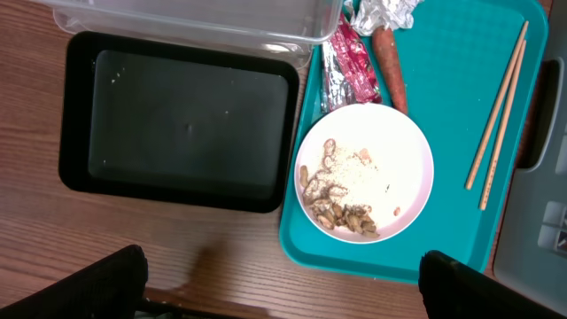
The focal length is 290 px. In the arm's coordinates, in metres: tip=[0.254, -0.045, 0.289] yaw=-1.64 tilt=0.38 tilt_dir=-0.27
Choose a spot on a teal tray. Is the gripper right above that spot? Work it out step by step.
Teal tray: at (455, 49)
Going straight down, the gripper lands at: (265, 167)
Error right in the picture ≈ 0.257 m
Error up in the picture ≈ 0.164 m
Picture right, in the arm's axes = (cos(yaw), sin(yaw)) = (cos(-1.64), sin(-1.64)) = (-0.069, -0.998)
Picture up, in the arm's axes = (-sin(yaw), cos(yaw)) = (0.998, -0.069)
Move = error right × picture right + error up × picture up = 0.257 × (-0.069, -0.998) + 0.164 × (0.998, -0.069) = (0.146, -0.268) m
Goal = tip + move = (0.254, -0.045) + (0.146, -0.268) = (0.400, -0.313) m
Distance to move = √(0.146² + (-0.268)²) = 0.305 m
Lined up (within 0.02 m)? 0.305 ≥ 0.02, so no
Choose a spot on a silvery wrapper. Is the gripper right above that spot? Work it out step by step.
Silvery wrapper: at (386, 13)
Going straight down, the gripper lands at: (265, 167)
Error right in the picture ≈ 0.145 m
Error up in the picture ≈ 0.193 m
Picture right, in the arm's axes = (cos(yaw), sin(yaw)) = (cos(-1.64), sin(-1.64)) = (-0.069, -0.998)
Picture up, in the arm's axes = (-sin(yaw), cos(yaw)) = (0.998, -0.069)
Move = error right × picture right + error up × picture up = 0.145 × (-0.069, -0.998) + 0.193 × (0.998, -0.069) = (0.183, -0.158) m
Goal = tip + move = (0.254, -0.045) + (0.183, -0.158) = (0.437, -0.203) m
Distance to move = √(0.183² + (-0.158)²) = 0.242 m
Lined up (within 0.02 m)? 0.242 ≥ 0.02, so no
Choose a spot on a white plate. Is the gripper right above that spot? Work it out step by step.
White plate: at (368, 127)
Going straight down, the gripper lands at: (265, 167)
Error right in the picture ≈ 0.136 m
Error up in the picture ≈ 0.056 m
Picture right, in the arm's axes = (cos(yaw), sin(yaw)) = (cos(-1.64), sin(-1.64)) = (-0.069, -0.998)
Picture up, in the arm's axes = (-sin(yaw), cos(yaw)) = (0.998, -0.069)
Move = error right × picture right + error up × picture up = 0.136 × (-0.069, -0.998) + 0.056 × (0.998, -0.069) = (0.047, -0.140) m
Goal = tip + move = (0.254, -0.045) + (0.047, -0.140) = (0.301, -0.185) m
Distance to move = √(0.047² + (-0.140)²) = 0.148 m
Lined up (within 0.02 m)? 0.148 ≥ 0.02, so no
